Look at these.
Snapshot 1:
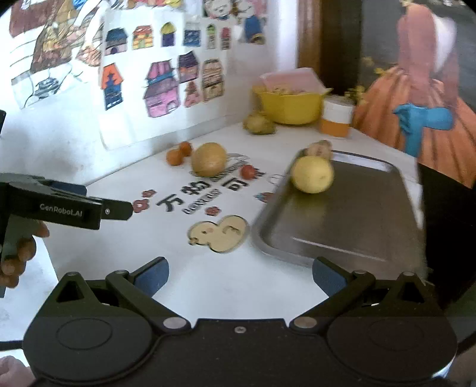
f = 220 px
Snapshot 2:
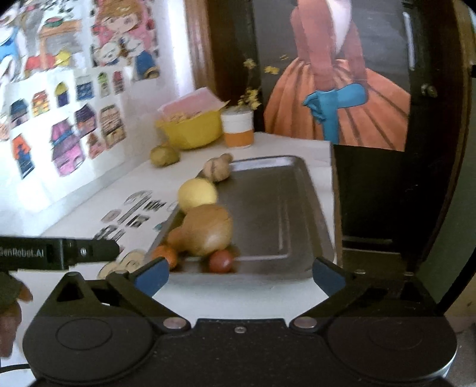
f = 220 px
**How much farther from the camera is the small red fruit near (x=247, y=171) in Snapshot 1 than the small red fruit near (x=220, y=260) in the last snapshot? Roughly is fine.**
132 mm

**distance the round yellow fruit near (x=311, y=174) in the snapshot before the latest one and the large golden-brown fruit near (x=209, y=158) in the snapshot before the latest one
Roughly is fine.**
150 mm

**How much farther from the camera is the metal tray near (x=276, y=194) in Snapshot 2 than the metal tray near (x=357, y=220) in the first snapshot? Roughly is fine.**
76 mm

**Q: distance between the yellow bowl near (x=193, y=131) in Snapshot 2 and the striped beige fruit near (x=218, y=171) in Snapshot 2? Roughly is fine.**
219 mm

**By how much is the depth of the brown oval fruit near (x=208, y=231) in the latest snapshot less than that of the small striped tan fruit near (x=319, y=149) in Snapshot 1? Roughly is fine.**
149 mm

